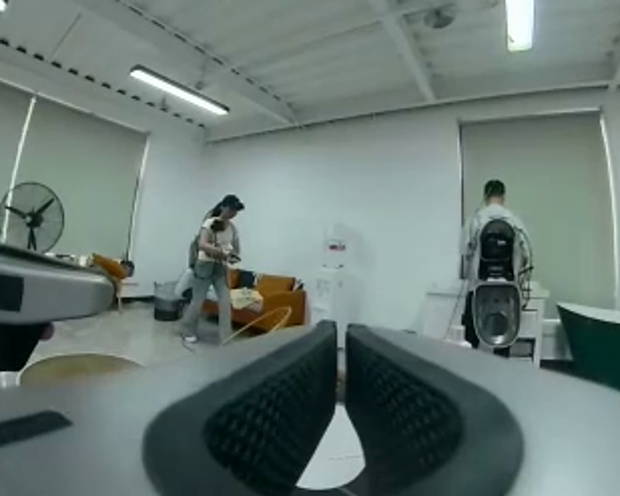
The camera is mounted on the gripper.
The distance from the camera to the surface at x=516, y=61 is 2.04 meters.
Between the surface at x=616, y=59 and the surface at x=285, y=199, the distance is 4.02 meters.
The distance between the lens and the surface at x=450, y=211 is 2.89 meters.
The surface at x=285, y=199 sits deeper in the scene than the surface at x=330, y=93, by 0.83 meters.
Comparing how far the surface at x=604, y=61 and the surface at x=93, y=113 are from the camera, the farther is the surface at x=93, y=113.
From the viewpoint of this photo, the surface at x=616, y=59 is 1.50 meters away.
